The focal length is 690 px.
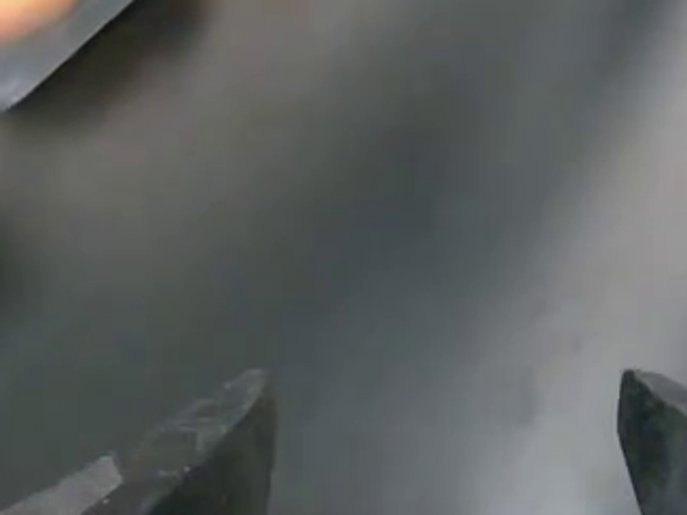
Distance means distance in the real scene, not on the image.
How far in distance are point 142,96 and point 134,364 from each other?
116 mm

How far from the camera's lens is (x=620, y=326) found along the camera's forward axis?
23.2cm

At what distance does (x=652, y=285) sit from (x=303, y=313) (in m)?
0.125

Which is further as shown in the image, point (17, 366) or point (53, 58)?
point (53, 58)

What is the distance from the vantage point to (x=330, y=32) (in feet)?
0.985

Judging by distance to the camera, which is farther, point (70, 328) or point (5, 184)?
point (5, 184)

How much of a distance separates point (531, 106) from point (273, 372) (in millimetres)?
150

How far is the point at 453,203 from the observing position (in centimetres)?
25.8

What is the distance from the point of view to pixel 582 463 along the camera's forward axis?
0.693 ft

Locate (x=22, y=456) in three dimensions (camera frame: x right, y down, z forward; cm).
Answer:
(-10.2, 6.4, 22.2)

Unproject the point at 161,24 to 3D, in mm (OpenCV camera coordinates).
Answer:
(-78, -101, 306)

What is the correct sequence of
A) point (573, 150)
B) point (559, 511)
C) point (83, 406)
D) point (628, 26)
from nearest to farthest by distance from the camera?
point (559, 511)
point (83, 406)
point (573, 150)
point (628, 26)

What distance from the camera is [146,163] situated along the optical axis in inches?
10.70

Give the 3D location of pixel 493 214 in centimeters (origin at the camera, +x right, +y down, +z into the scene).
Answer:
(5.7, -1.6, 25.5)

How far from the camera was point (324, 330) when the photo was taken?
23.6 cm

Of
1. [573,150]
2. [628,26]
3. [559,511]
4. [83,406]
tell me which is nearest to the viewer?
[559,511]

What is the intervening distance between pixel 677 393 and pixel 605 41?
0.241 meters

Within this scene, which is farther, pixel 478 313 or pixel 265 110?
pixel 265 110

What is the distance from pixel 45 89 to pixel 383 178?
0.146 m

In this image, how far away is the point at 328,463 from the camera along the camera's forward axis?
0.216 meters

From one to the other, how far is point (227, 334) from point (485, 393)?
0.294 feet

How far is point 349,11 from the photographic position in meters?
0.305

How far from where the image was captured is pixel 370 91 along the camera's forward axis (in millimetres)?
284
